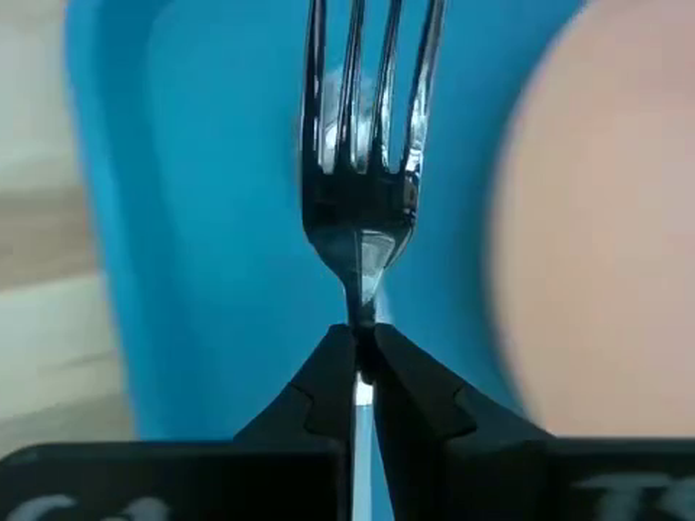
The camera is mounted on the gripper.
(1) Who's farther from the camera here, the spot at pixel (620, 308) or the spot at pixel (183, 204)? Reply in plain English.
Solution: Of the spot at pixel (620, 308) and the spot at pixel (183, 204), the more distant from the viewpoint is the spot at pixel (620, 308).
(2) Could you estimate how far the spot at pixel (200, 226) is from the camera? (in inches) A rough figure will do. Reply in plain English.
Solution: The spot at pixel (200, 226) is at a depth of 7 inches.
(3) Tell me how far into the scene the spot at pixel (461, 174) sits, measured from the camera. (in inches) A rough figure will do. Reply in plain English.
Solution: The distance between the lens and the spot at pixel (461, 174) is 8 inches.
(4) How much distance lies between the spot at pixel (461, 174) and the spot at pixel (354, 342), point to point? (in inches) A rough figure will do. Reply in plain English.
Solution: The 3D distance between the spot at pixel (461, 174) and the spot at pixel (354, 342) comes to 5 inches.
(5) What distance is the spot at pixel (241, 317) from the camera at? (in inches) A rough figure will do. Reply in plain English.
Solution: The distance between the lens and the spot at pixel (241, 317) is 7 inches.
